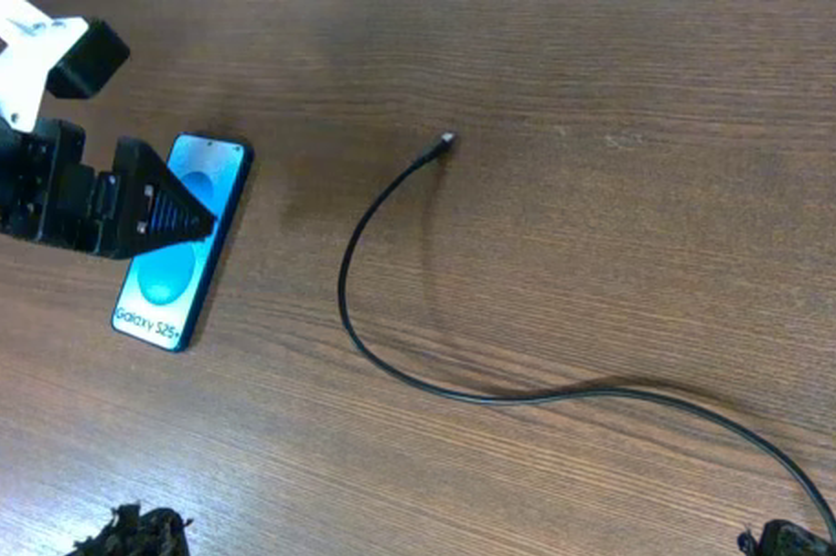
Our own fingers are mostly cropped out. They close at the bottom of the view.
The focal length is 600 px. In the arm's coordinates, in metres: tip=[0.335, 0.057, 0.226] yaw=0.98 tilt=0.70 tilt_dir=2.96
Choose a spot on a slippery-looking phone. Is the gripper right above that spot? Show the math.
Slippery-looking phone: pixel (171, 273)
Going straight down, the gripper lands at: (617, 478)
Gap right in the image ≈ -0.312 m
Gap up in the image ≈ 0.139 m
Image right, in the arm's axes = (cos(yaw), sin(yaw)) = (cos(0.98), sin(0.98)) = (0.557, 0.830)
Image up, in the arm's axes = (-sin(yaw), cos(yaw)) = (-0.830, 0.557)
Move = gap right · image right + gap up · image up = -0.312 · (0.557, 0.830) + 0.139 · (-0.830, 0.557) = (-0.289, -0.182) m
Goal = tip + move = (0.335, 0.057) + (-0.289, -0.182) = (0.046, -0.125) m
Distance to move = √((-0.289)² + (-0.182)²) = 0.342 m
Lined up (within 0.02 m)? 0.342 ≥ 0.02, so no
